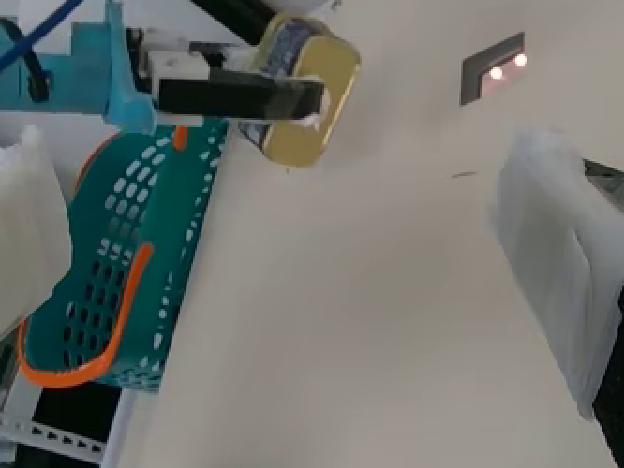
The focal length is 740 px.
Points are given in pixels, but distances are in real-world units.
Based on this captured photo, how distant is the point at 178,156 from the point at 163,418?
292 millimetres

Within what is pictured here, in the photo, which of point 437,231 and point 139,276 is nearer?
point 437,231

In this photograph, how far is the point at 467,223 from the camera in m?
0.546

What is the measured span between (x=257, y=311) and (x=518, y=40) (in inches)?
13.21

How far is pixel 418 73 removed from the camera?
0.668m

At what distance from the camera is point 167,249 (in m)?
0.812

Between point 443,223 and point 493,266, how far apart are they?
0.222ft

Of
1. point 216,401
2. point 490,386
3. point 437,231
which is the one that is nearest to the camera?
point 490,386

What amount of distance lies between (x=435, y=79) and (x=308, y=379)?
281 mm

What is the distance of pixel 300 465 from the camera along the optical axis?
57.1cm

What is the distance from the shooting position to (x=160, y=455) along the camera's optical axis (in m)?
0.718

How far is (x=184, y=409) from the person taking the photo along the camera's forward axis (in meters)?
0.722

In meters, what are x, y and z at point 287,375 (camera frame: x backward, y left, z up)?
(-0.627, 0.020, -0.118)

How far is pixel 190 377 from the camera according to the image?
29.01 inches

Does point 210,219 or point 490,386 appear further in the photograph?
point 210,219

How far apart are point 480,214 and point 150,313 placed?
40.6cm

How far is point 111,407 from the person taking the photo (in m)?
1.466

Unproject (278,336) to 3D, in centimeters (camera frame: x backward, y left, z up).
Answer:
(-66.0, 3.0, -9.0)

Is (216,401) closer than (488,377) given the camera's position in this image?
No

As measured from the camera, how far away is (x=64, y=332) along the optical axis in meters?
0.979

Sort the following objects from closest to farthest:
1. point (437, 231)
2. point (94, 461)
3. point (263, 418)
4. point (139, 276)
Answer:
1. point (437, 231)
2. point (263, 418)
3. point (139, 276)
4. point (94, 461)

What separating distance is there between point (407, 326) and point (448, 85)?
218 mm

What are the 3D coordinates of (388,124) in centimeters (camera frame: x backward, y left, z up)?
(-67.0, -7.0, 10.1)
